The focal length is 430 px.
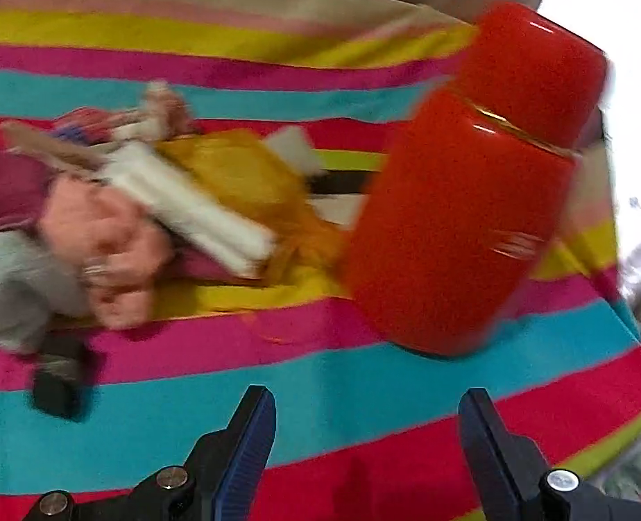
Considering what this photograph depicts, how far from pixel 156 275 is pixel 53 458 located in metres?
0.140

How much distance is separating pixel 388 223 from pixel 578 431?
21.5cm

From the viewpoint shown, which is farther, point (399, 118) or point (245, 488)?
point (399, 118)

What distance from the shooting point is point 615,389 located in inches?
11.86

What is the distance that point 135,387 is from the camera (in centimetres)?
22.6

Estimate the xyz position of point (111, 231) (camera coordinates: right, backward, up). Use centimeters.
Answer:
(-12.2, -22.9, 1.8)

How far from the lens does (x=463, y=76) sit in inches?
8.27

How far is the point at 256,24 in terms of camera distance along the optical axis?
49.6 centimetres

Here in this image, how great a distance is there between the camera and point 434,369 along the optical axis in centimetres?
28.3

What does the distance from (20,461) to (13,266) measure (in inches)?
4.11

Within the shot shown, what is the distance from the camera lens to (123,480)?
185mm

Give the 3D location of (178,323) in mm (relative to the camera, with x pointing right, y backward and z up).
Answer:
(-92, -264, -40)

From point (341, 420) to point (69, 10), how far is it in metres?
0.541

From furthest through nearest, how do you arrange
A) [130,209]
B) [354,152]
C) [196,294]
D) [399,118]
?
[399,118] → [354,152] → [196,294] → [130,209]

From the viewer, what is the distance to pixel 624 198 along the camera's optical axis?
1.015 m

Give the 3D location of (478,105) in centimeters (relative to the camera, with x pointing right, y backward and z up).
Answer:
(8.1, -20.3, 8.2)

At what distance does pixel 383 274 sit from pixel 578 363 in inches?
8.00

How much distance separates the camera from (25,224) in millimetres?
213

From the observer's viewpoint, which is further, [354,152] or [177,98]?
[354,152]

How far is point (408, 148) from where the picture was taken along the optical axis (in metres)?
0.241

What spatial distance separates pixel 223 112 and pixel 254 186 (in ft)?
0.775

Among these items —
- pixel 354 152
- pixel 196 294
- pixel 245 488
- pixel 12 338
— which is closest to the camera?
pixel 245 488

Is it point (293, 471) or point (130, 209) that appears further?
point (130, 209)
